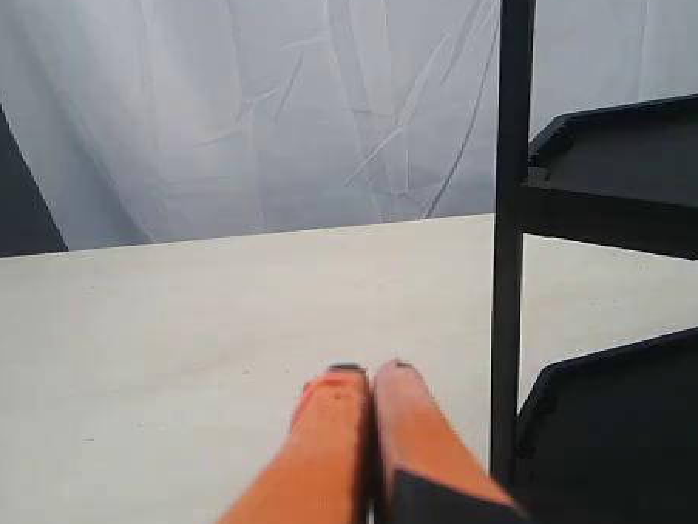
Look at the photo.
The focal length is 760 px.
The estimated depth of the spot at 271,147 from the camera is 31.3 in.
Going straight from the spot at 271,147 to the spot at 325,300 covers 9.9 in.
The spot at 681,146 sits 13.5 in from the camera.
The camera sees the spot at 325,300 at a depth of 23.8 in.
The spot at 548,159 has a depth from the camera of 13.2 in.
